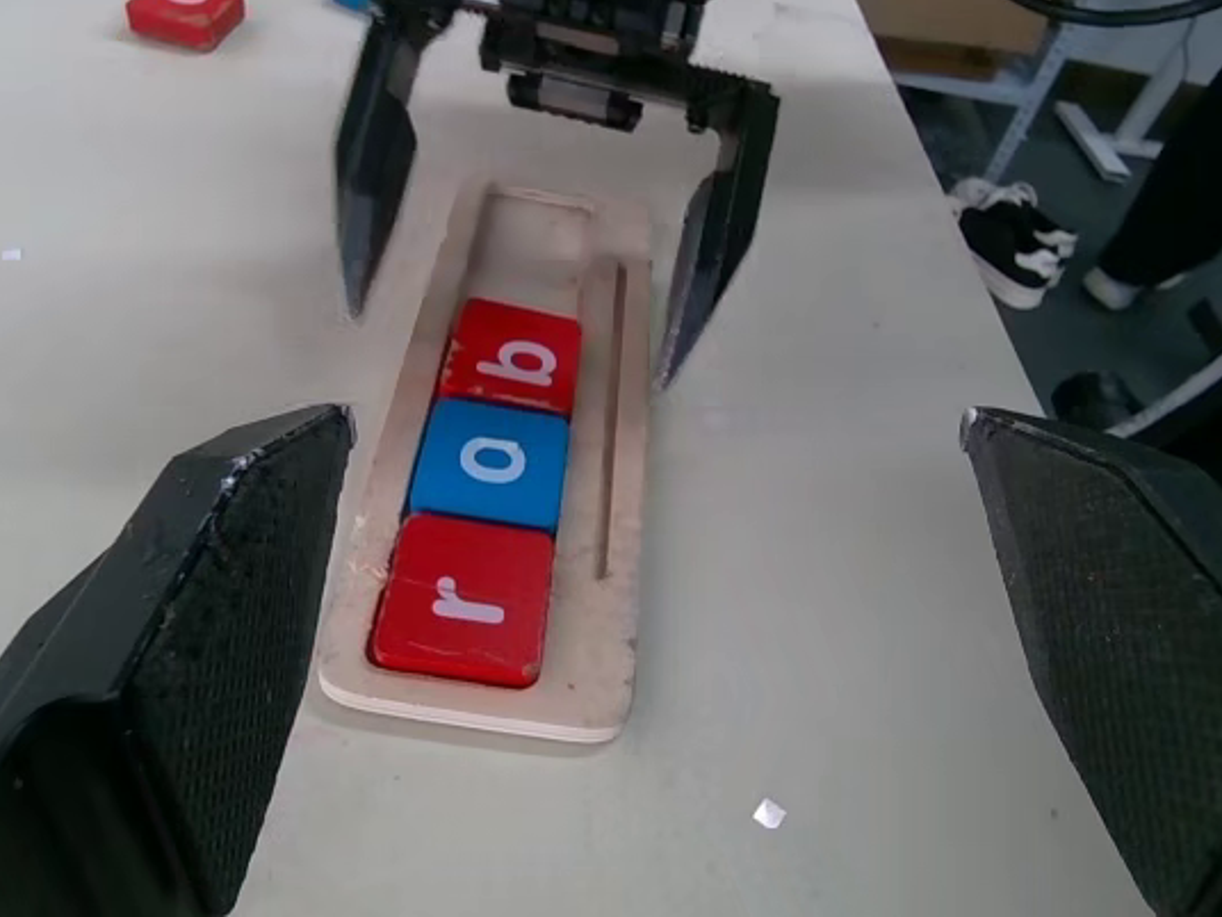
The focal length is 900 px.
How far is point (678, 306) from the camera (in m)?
0.20
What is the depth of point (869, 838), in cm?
16.6
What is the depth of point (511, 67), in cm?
21.9
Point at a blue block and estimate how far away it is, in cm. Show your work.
Location: (493, 461)
Opposite edges: (420, 453), (565, 473)
Size in pixels = sqrt((565 - 420)^2 + (473 - 453)^2) = 146 px
Actual size: about 3.2 cm
Distance from the camera = focal length * actual size / size in pixels = 900 * 3.2 / 146 = 19.7 cm
